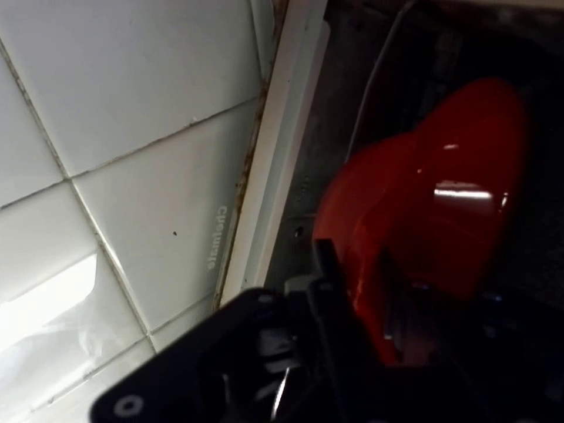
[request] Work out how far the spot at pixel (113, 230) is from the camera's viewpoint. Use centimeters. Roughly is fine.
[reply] 21 centimeters
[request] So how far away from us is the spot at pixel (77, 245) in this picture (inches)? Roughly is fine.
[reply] 8 inches
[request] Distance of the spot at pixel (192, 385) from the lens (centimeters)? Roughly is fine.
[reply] 9 centimeters
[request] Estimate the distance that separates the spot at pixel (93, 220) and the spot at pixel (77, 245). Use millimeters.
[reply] 14 millimeters
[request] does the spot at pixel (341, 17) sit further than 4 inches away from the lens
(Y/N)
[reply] Y
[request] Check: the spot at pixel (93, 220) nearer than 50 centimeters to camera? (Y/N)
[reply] Y
